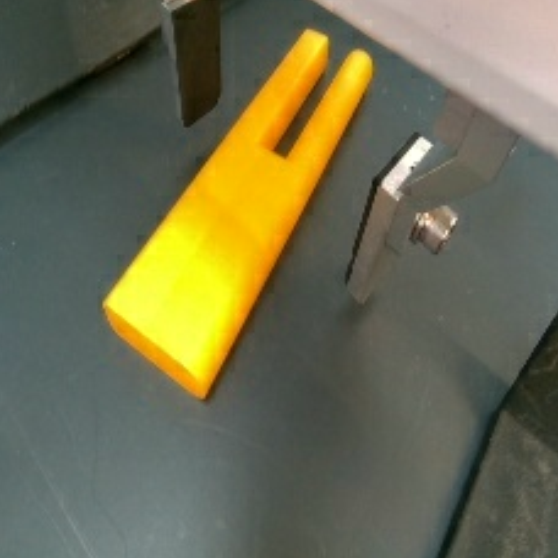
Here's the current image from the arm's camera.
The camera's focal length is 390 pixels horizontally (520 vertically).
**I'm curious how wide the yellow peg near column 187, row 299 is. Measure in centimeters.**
3.9 cm

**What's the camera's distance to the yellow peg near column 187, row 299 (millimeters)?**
122 mm

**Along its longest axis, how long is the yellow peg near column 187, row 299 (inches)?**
5.8 in

